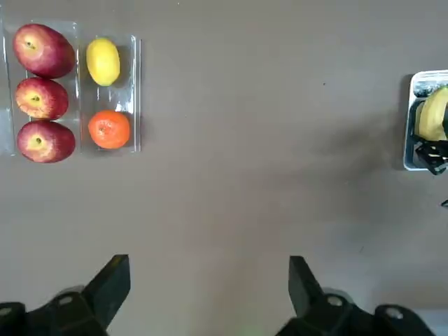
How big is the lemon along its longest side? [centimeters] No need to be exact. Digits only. 8
